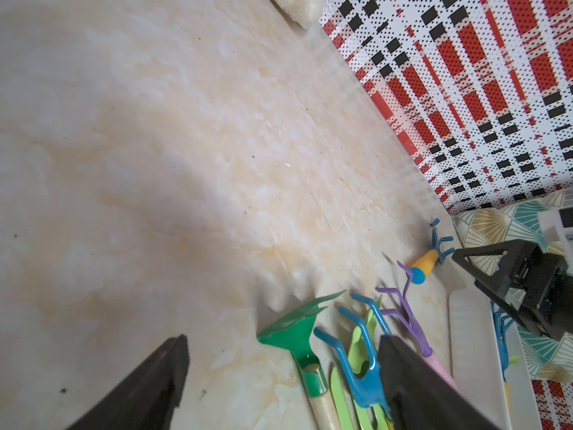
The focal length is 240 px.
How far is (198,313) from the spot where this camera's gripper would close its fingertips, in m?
0.088

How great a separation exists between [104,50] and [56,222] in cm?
12.1

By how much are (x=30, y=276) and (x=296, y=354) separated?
176 millimetres

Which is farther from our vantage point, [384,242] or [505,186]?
[505,186]

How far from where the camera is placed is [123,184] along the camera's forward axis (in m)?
0.153

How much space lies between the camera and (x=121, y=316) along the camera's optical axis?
13.4 cm

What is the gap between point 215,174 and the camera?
0.201 meters

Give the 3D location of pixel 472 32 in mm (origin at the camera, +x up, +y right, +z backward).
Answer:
(306, 332, -434)

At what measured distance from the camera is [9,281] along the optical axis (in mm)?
110

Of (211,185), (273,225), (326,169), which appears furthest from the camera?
(326,169)

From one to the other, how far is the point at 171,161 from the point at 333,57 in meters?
0.384

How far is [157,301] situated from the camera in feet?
0.484

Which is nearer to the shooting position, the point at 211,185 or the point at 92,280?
the point at 92,280

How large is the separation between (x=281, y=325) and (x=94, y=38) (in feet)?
0.778

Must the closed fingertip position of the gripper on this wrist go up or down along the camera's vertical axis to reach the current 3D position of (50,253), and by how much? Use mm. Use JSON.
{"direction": "up", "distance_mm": 31}

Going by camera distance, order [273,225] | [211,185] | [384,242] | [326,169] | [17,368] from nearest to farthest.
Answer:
1. [17,368]
2. [211,185]
3. [273,225]
4. [326,169]
5. [384,242]

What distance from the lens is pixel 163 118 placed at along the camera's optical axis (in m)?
0.184

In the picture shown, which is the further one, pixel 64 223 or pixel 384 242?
pixel 384 242

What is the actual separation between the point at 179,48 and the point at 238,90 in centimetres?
6.1

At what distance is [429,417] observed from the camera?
0.066 metres

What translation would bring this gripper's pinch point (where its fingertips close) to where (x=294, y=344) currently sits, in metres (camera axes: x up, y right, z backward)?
(-0.050, 0.008, -0.104)

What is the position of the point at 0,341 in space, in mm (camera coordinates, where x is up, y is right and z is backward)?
(-52, -126, -104)

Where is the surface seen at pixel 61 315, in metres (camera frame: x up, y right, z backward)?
(-0.047, -0.113, -0.118)

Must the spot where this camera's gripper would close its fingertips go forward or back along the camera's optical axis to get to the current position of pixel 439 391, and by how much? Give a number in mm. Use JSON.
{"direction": "back", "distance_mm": 29}

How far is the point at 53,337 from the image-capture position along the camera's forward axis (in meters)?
0.115

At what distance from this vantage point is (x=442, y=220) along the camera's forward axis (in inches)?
23.02

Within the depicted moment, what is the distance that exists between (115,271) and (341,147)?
12.29 inches
